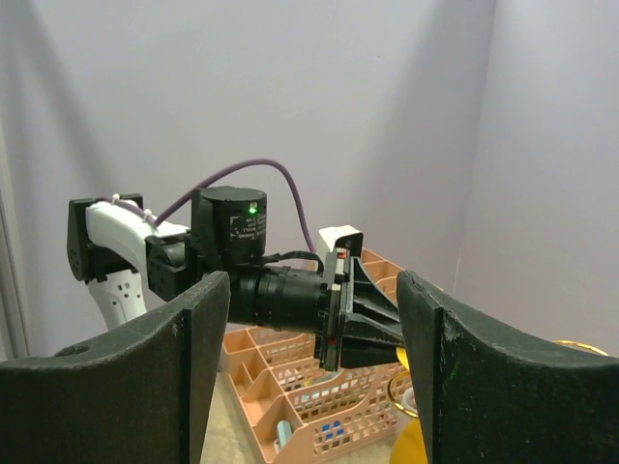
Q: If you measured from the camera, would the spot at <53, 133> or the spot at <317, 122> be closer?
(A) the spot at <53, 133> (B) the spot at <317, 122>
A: A
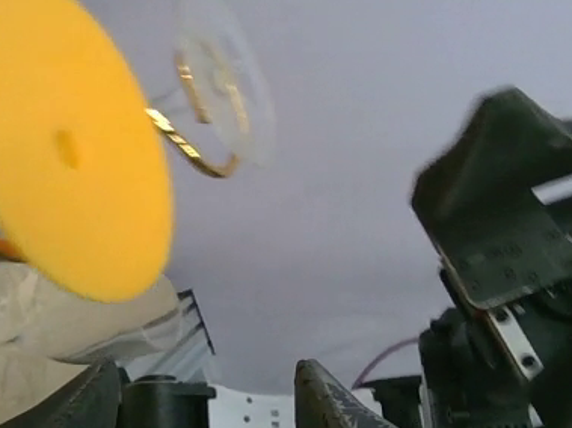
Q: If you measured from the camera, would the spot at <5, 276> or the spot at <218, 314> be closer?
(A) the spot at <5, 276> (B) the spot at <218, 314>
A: A
